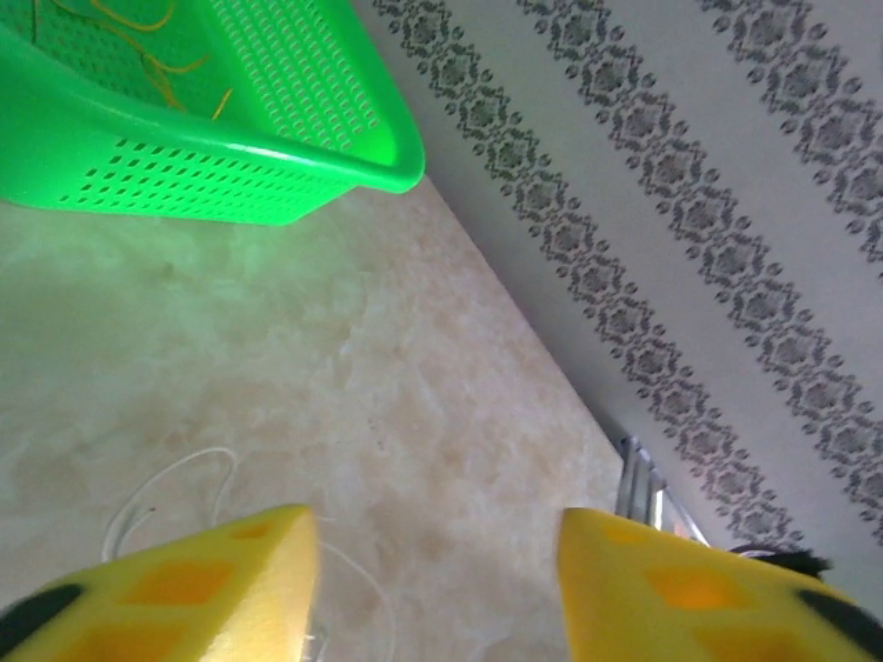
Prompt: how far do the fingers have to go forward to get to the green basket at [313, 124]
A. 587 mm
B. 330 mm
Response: B.

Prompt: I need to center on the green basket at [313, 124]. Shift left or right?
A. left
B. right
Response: A.

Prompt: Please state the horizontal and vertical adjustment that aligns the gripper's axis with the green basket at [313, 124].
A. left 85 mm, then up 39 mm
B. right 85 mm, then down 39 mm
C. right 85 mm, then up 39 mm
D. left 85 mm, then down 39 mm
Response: A.

